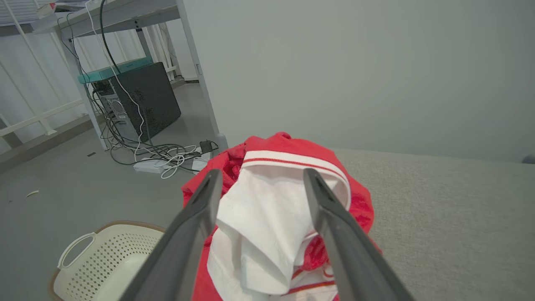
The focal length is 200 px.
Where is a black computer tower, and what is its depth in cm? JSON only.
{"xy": [143, 80], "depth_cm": 119.2}
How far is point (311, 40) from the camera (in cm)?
53.4
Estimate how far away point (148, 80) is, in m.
1.219
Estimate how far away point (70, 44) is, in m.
0.869
